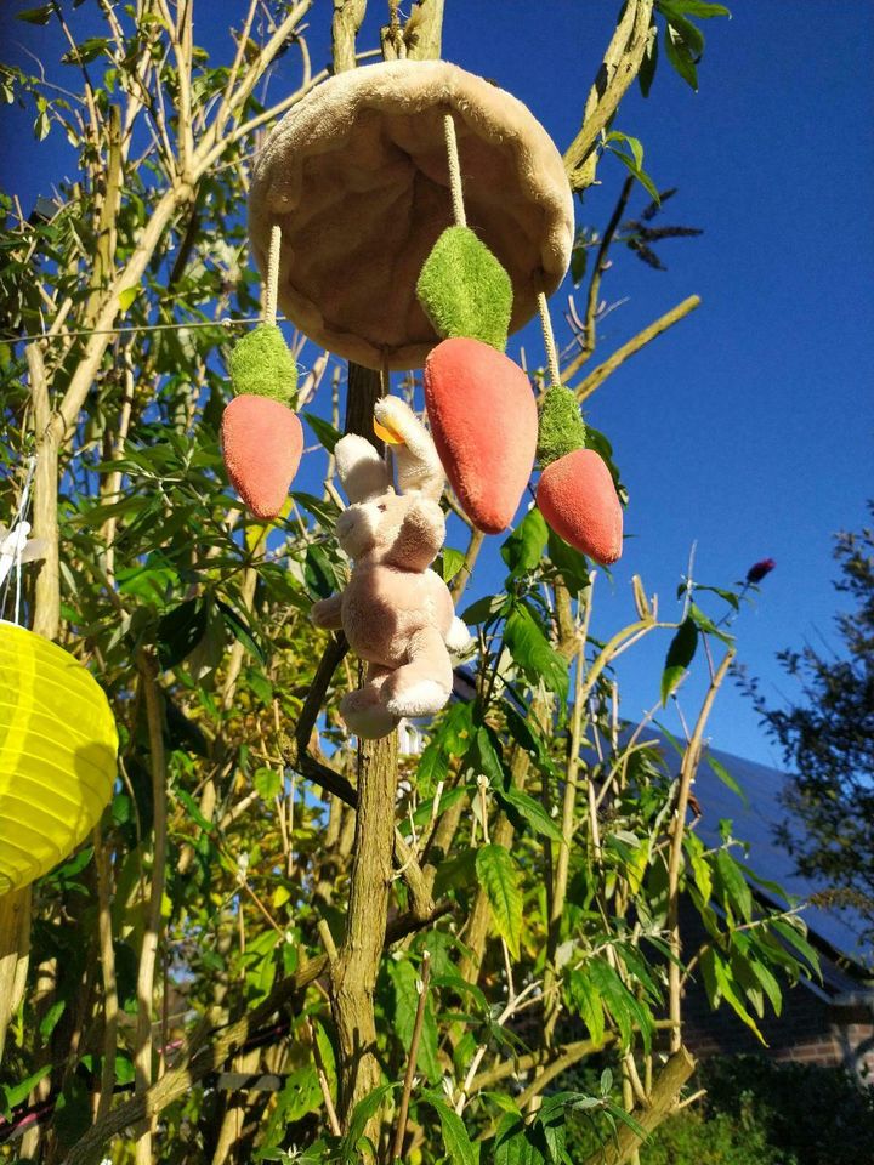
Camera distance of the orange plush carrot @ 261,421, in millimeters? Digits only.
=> 670
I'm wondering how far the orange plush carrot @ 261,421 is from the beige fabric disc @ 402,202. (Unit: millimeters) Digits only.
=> 288
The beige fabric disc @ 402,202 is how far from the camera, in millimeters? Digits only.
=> 857
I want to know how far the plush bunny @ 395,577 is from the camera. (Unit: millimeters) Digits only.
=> 764
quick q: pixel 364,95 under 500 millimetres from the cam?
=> No.
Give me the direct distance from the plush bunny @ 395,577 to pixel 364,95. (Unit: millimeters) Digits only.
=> 324
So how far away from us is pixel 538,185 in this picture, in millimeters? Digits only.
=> 756
